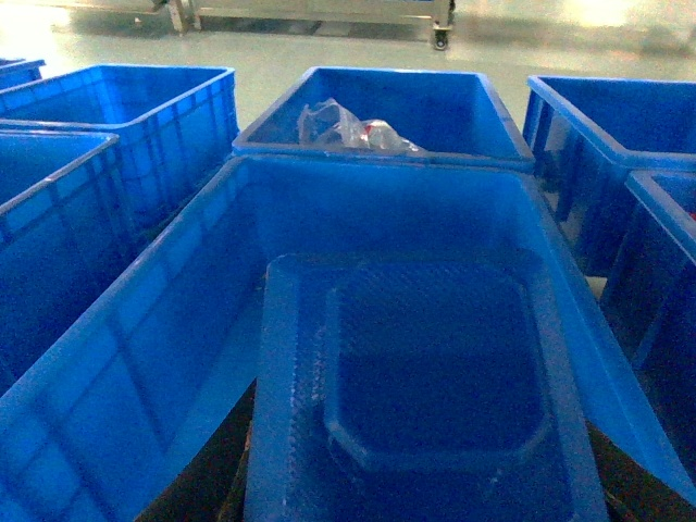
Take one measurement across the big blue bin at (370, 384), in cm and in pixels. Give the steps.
True span ≈ 4.6 cm
Edge pixels: (257, 384), (573, 384)
Span in pixels = 573 − 257 = 316 px
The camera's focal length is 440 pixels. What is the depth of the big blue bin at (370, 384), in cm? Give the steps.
Distance = focal length × true span / span in pixels = 440 × 4.6 / 316 = 6.4 cm
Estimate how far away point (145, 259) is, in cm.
31.7
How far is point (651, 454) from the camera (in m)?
0.197
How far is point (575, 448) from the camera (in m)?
0.061
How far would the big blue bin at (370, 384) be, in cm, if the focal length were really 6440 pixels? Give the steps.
Distance = focal length × true span / span in pixels = 6440 × 4.6 / 316 = 93.7 cm
